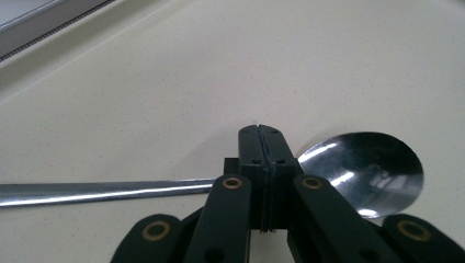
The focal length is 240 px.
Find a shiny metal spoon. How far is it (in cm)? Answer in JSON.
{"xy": [369, 163], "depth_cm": 9.1}
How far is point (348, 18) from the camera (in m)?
0.15
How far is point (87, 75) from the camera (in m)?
0.13
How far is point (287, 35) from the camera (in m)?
0.15
